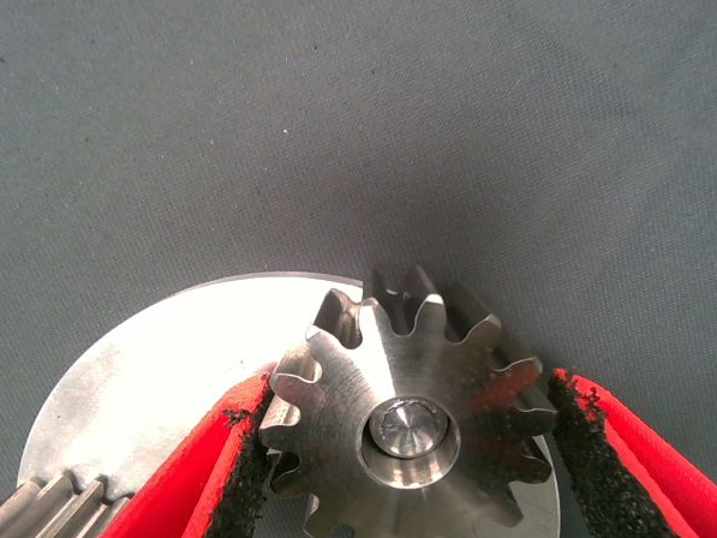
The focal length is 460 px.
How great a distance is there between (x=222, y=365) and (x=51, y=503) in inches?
1.93

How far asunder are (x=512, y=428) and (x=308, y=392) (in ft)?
0.11

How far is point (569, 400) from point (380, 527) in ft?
0.14

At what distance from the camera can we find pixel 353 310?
0.10m

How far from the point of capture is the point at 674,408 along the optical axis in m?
0.12

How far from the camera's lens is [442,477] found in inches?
3.02

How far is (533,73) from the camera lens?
0.337 ft

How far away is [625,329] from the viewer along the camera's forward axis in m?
0.11

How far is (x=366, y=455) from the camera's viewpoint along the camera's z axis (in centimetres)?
7.8

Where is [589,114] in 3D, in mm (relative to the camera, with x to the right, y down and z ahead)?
(53, -36, 104)

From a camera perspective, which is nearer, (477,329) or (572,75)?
(477,329)

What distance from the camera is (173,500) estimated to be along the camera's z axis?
0.214 ft

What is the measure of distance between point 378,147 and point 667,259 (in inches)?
2.98

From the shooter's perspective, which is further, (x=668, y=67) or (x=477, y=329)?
(x=668, y=67)

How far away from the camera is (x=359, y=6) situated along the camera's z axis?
3.98 inches

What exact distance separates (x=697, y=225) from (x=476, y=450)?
0.08 m

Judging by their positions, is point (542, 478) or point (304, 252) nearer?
point (542, 478)

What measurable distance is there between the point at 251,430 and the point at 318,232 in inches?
1.91

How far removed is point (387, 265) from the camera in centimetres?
11.1

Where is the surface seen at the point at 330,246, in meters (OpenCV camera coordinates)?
(-0.007, -0.005, 0.111)

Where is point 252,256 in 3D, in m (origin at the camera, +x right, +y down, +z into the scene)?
(-0.025, -0.003, 0.111)
